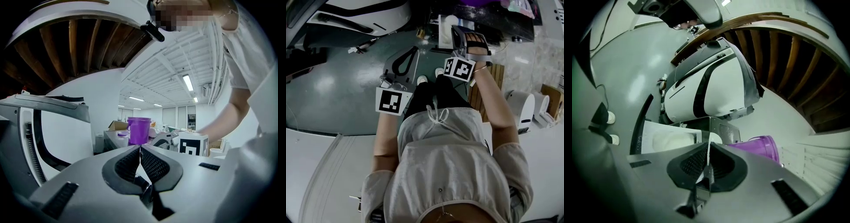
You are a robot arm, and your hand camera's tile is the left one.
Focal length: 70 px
The z-distance from the camera to the purple cup at [139, 129] is 0.39m.
The depth of the spot at [185, 65] is 1.54m.
The camera is separated from the spot at [159, 68] by 1.96m.
The spot at [153, 79] appears at a camera distance of 2.68m.
distance from the purple cup at [139, 129] to the spot at [185, 65] is roughly 2.42m
Taking depth into account, the spot at [94, 126] and the spot at [163, 77] are 2.87m apart.
Taking depth into account, the spot at [141, 55] and the spot at [159, 68] are 0.96m apart.
